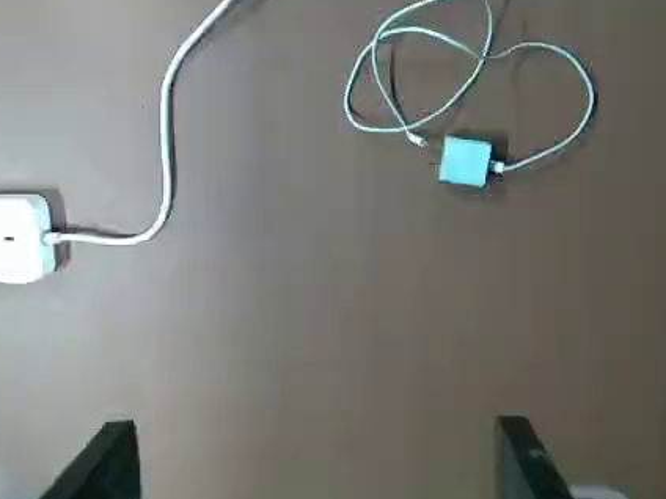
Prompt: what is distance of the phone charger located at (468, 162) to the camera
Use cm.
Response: 56.2

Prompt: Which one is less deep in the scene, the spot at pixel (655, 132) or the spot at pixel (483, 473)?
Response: spot at pixel (655, 132)

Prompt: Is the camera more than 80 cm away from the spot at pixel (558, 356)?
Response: no

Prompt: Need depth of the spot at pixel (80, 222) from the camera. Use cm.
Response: 64.2

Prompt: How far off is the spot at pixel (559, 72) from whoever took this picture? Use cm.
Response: 55.6

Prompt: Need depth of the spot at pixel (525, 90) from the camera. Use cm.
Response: 56.4

